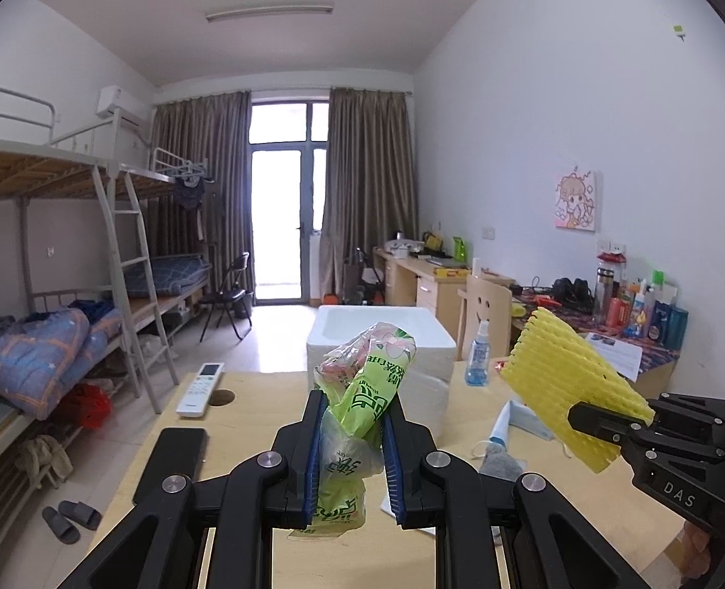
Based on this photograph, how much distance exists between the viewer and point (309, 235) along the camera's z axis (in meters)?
3.826

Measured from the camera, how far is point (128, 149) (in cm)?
262.7

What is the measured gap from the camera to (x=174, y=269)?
9.620 ft

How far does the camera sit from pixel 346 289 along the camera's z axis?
352.6 centimetres

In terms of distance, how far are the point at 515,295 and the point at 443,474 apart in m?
1.493

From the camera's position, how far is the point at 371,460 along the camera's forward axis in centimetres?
9.7

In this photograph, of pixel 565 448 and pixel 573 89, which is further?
pixel 573 89

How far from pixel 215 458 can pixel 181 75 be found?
174.71 inches

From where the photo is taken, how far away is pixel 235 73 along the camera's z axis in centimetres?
310.0

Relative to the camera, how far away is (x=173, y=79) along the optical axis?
9.317 ft

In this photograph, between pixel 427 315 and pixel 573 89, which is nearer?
pixel 427 315

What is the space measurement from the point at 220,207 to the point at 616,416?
12.526ft

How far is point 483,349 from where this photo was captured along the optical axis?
1.866 ft

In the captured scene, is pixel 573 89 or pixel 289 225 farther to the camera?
pixel 289 225

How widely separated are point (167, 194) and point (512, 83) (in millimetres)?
3334

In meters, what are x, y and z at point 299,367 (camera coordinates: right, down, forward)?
(-0.464, 0.536, 2.259)

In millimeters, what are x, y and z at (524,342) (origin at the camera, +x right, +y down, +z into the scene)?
(110, 31, 193)

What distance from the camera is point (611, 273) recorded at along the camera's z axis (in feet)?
3.134

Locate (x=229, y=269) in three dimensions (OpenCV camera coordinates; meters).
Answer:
(-1.208, -0.238, 2.709)

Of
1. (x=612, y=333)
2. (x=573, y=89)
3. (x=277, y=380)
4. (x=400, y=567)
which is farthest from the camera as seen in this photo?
(x=573, y=89)

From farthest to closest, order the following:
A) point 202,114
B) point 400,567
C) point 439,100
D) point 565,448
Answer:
point 202,114 → point 439,100 → point 565,448 → point 400,567

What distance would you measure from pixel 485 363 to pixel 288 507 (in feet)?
1.892

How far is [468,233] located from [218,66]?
11.486 feet
